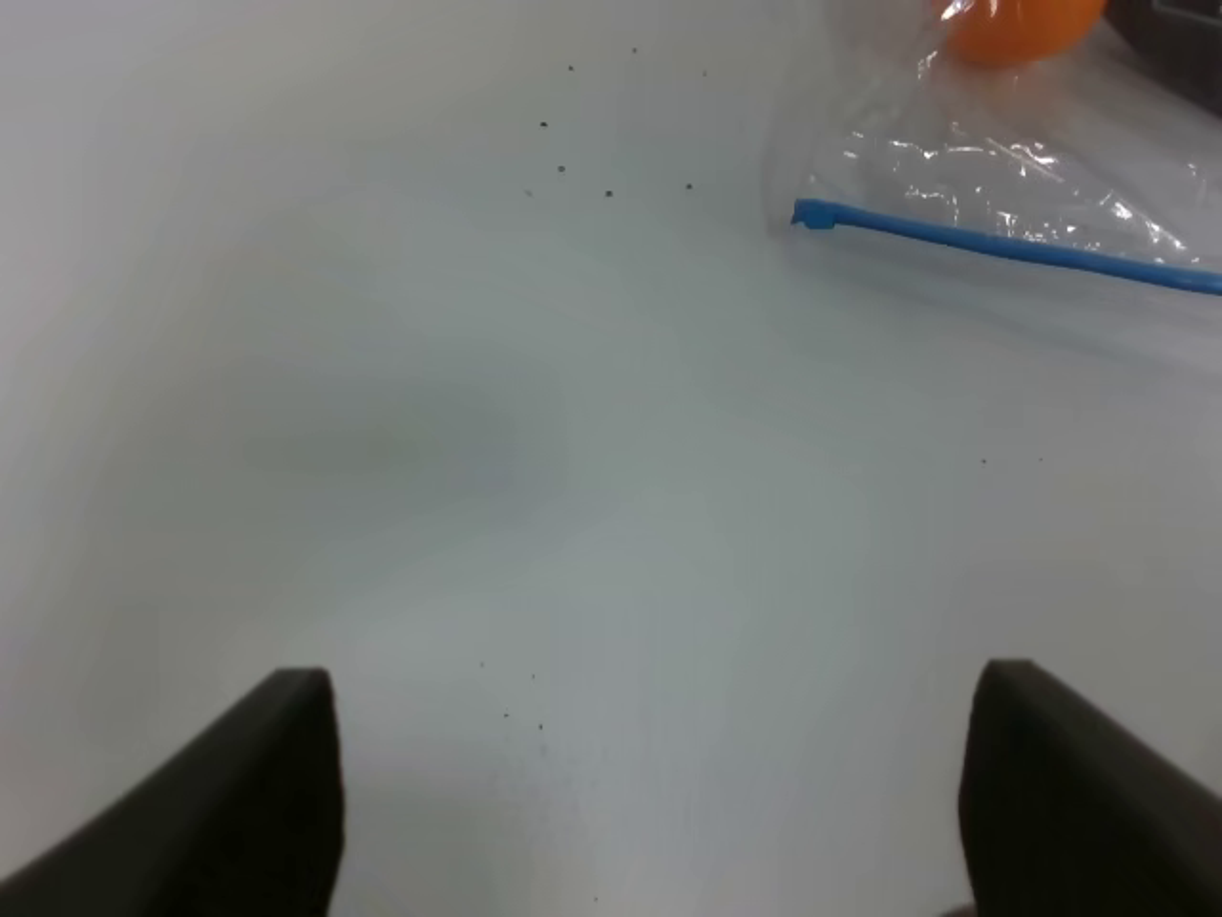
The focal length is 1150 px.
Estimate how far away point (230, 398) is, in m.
0.42
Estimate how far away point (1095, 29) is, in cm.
54.9
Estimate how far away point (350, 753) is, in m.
0.36
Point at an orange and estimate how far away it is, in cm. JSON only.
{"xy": [1022, 29], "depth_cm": 52.4}
